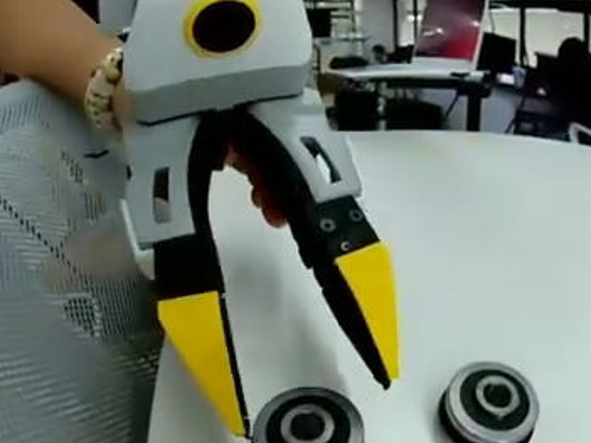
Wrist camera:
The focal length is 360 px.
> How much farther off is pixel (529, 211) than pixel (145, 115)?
16.7 cm.
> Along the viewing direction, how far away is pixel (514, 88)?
168.8 cm.
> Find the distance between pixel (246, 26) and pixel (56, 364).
17.4 cm.
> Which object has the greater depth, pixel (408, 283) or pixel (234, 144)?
Pixel (408, 283).
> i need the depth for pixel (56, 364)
13.9 cm.
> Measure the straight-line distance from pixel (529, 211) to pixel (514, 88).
189.1 cm.
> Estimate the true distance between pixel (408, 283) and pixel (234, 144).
13.4 cm.
